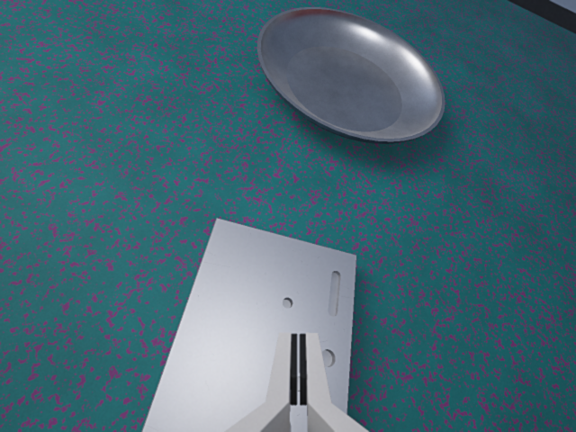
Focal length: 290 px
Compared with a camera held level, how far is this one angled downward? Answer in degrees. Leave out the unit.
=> 59
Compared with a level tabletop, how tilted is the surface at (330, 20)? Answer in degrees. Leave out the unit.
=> 46
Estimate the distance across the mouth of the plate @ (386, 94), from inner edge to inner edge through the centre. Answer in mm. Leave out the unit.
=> 175
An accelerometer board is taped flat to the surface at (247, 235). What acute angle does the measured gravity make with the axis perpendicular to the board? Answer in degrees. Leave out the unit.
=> 0
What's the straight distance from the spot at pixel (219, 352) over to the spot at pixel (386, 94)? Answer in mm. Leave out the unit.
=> 277
